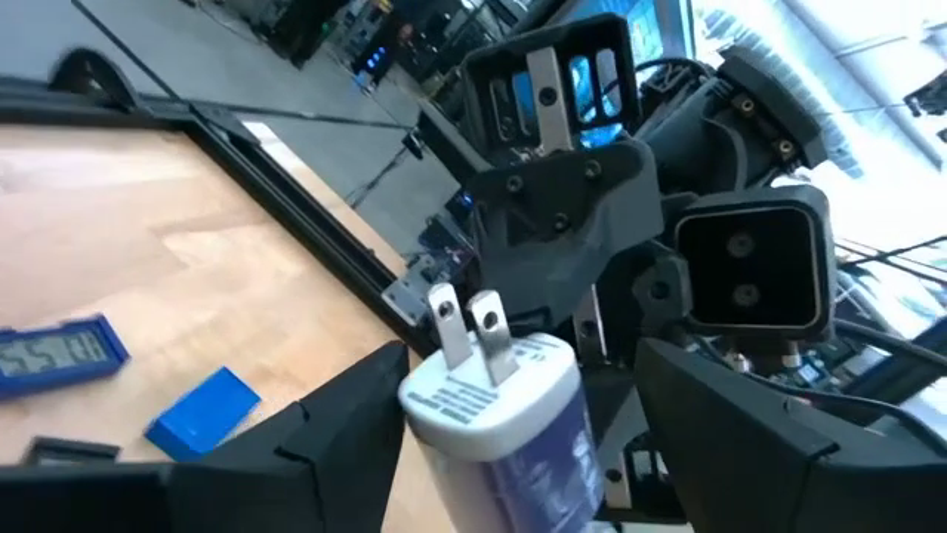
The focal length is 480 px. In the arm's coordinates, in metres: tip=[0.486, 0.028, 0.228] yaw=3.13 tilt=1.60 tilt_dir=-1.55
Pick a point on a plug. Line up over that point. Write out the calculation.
Plug: at (496, 407)
Where the gripper would land: (521, 355)
Error right in the picture ≈ -0.009 m
Error up in the picture ≈ -0.028 m
Picture right, in the arm's axes = (cos(yaw), sin(yaw)) = (cos(3.13), sin(3.13)) = (-1.000, 0.012)
Picture up, in the arm's axes = (-sin(yaw), cos(yaw)) = (-0.012, -1.000)
Move = error right × picture right + error up × picture up = -0.009 × (-1.000, 0.012) + (-0.028) × (-0.012, -1.000) = (0.009, 0.028) m
Goal = tip + move = (0.486, 0.028) + (0.009, 0.028) = (0.495, 0.056) m
Distance to move = √(0.009² + 0.028²) = 0.029 m
Lined up before the move (within 0.02 m)? 0.029 ≥ 0.02, so no
